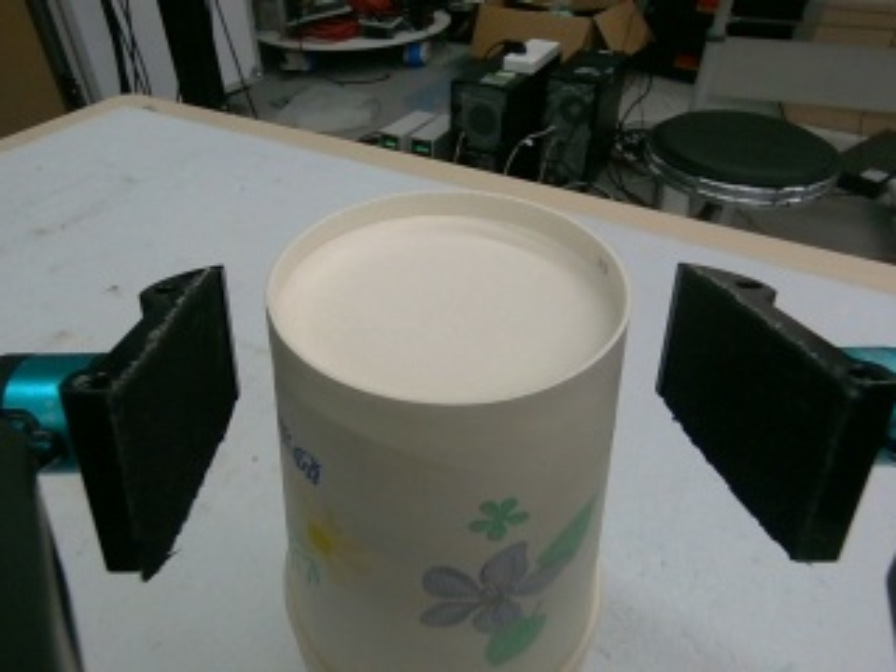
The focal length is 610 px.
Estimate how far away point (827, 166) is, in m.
1.001
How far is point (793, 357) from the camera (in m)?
0.080
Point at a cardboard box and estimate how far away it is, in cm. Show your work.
Position in the image: (611, 32)
Edge pixels: (474, 31), (644, 28)
Size in the image = sqrt((644 - 474)^2 + (31 - 28)^2) = 170 px
Physical size: about 72.6 cm
Distance = focal length * physical size / size in the image = 610 * 72.6 / 170 = 260.5 cm
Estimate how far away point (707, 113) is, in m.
1.189
